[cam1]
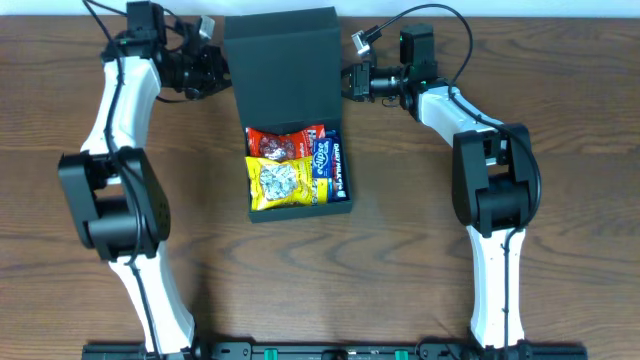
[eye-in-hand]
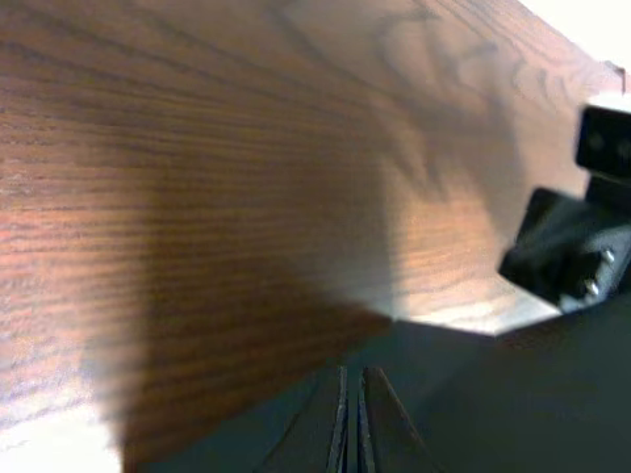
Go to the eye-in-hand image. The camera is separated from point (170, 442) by 21.4 centimeters.
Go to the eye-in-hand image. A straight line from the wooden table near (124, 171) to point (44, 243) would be 4.4 centimeters long.
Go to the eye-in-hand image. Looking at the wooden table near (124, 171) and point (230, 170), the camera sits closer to the wooden table near (124, 171).
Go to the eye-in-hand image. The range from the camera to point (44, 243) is 17.8 centimeters.
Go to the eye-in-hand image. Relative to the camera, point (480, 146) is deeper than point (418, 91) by 7.3 centimeters.
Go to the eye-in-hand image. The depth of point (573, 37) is 60.2 centimeters.
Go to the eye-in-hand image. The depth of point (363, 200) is 30.4 centimeters.
